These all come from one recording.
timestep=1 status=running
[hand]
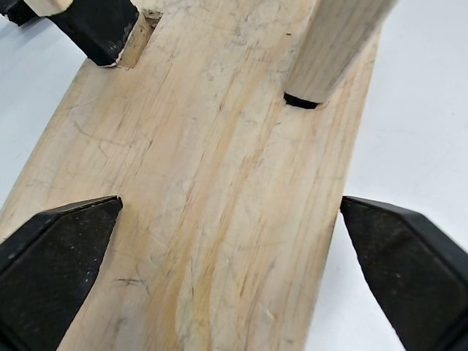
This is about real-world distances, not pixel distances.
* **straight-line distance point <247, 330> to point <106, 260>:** 6.3 cm
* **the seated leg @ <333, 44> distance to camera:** 8.1 cm
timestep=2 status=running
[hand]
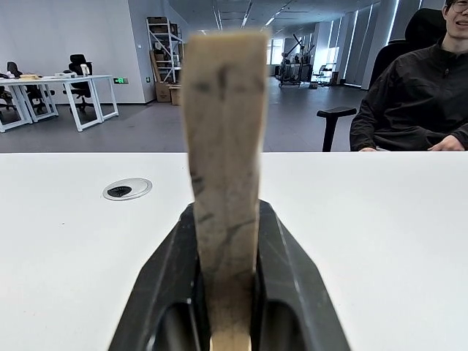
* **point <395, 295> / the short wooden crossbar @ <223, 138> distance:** 19.4 cm
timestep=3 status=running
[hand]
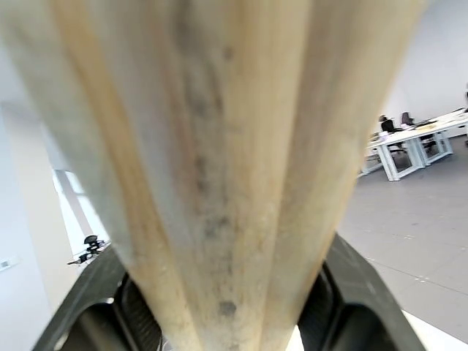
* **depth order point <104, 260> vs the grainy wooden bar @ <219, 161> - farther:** point <104, 260>
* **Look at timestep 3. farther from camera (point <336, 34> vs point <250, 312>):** point <250, 312>
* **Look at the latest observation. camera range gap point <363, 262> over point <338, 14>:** 2.7 cm
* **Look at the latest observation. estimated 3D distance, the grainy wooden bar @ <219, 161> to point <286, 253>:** 3.0 cm
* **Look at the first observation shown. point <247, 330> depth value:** 7.9 cm
